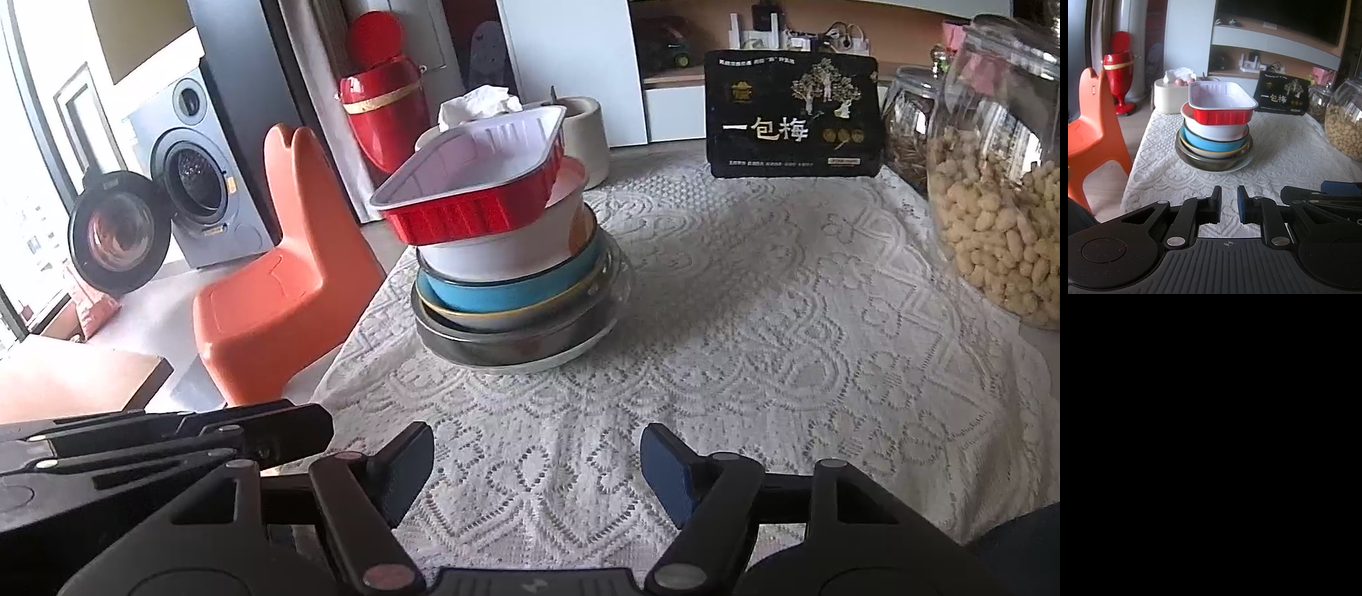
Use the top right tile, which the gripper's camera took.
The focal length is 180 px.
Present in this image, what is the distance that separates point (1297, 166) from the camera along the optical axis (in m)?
0.44

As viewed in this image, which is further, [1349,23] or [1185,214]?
[1349,23]

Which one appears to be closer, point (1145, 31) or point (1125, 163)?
point (1125, 163)

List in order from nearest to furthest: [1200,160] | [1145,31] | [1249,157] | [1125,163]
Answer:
[1200,160] → [1249,157] → [1125,163] → [1145,31]

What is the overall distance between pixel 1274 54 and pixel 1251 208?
90.88 inches

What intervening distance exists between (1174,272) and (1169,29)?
1.80m

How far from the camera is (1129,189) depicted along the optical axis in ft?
1.08

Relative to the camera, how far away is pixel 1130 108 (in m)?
1.40

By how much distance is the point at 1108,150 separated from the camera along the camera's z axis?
0.66m

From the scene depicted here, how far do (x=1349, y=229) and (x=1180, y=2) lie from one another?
1.84 meters

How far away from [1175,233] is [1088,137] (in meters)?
0.79

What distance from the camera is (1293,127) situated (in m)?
0.60

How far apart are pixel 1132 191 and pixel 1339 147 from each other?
24.35 inches

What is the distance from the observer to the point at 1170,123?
0.55 m

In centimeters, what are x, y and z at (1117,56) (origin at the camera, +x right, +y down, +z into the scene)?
(-76.2, -68.6, 107.9)

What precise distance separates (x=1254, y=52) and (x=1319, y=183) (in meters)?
1.97

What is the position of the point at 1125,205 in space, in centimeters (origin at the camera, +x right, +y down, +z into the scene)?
(-17.4, 11.2, 29.7)

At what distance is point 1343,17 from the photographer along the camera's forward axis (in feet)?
4.55

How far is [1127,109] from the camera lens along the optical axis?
4.538 feet

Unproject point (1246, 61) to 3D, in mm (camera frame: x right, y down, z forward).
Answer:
(372, -1050, 1964)

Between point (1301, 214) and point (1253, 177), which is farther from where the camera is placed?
point (1253, 177)

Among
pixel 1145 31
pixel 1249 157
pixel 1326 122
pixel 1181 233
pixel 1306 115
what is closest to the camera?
pixel 1181 233

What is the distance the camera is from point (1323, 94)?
2.042 feet
